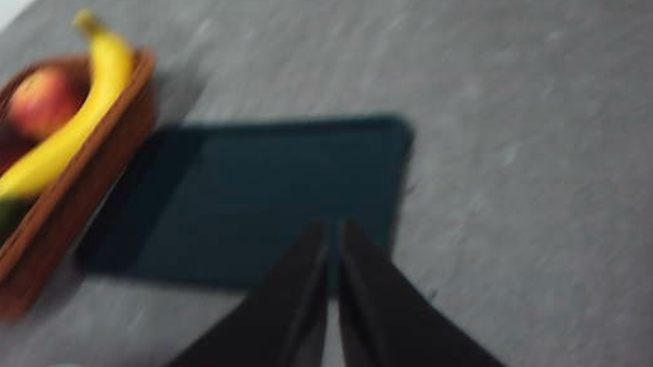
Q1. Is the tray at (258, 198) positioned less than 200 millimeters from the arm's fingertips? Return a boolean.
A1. False

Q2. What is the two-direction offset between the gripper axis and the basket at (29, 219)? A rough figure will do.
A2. Left 229 millimeters, down 170 millimeters

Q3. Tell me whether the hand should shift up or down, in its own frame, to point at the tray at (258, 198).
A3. Down

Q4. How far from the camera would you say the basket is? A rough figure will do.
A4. 438 millimeters

